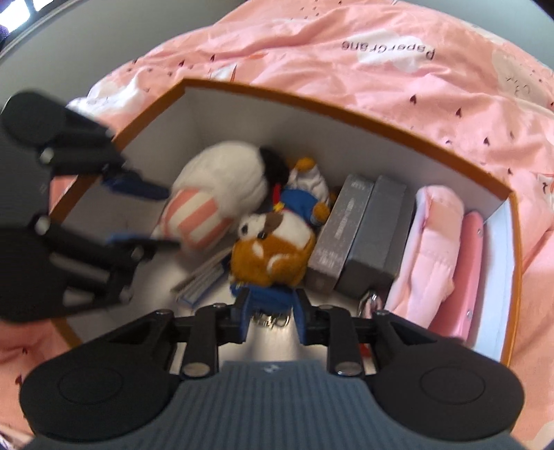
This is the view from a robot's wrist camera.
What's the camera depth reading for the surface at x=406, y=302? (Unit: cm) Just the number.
13.8
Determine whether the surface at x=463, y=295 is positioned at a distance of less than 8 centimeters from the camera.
No
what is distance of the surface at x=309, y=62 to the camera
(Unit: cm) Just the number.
34.4
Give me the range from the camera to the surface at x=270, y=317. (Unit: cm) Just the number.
20.5
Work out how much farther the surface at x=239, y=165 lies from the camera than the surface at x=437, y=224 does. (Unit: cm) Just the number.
5.7
